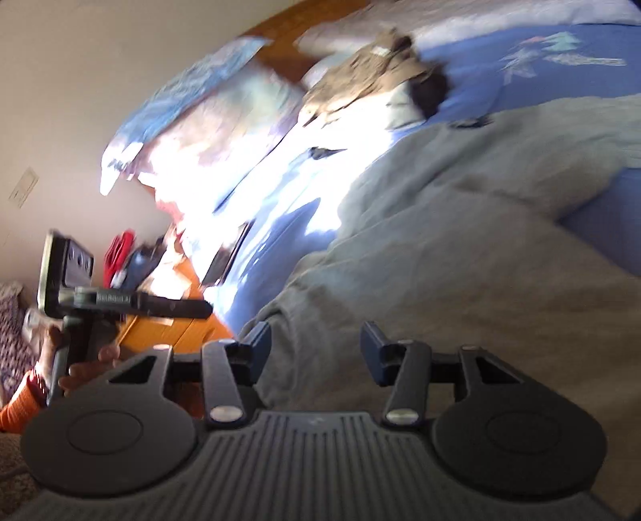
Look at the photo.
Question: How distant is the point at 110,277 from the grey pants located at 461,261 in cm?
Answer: 111.5 centimetres

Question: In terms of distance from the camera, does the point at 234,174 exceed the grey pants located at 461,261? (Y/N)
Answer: Y

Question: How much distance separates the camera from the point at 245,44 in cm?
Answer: 84.2 centimetres

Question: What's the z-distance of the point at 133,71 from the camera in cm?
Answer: 98.6 centimetres

